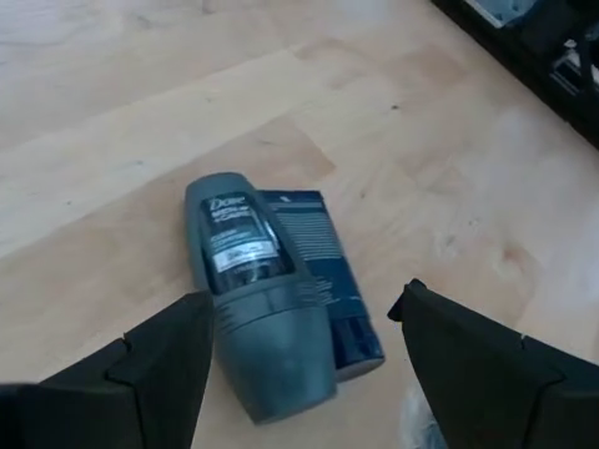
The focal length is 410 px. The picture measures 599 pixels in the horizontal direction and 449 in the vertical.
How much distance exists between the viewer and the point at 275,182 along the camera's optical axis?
0.732 ft

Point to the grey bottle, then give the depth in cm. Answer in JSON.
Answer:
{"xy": [248, 289], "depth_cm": 14.2}

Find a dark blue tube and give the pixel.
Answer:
(326, 287)

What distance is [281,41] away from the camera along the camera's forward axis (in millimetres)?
292

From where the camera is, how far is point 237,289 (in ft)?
0.467

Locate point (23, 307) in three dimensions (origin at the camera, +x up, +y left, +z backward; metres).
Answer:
(-0.031, 0.104, -0.143)

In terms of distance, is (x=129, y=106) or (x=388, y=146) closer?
(x=129, y=106)

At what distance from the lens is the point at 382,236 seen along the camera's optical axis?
0.776 ft

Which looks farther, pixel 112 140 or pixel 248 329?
pixel 112 140

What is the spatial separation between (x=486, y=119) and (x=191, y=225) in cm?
29.0

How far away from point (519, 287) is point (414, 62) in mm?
203

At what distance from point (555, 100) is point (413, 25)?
0.519 feet

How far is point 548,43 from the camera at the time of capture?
1.326 ft

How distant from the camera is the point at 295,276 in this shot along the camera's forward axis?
0.153 m

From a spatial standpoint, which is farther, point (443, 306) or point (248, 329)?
point (248, 329)

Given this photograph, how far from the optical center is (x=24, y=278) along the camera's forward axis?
0.484 feet

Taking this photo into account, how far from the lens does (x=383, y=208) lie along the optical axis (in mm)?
248

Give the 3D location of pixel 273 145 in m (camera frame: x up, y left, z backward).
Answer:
(0.046, 0.015, -0.237)

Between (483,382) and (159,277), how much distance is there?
0.134 metres
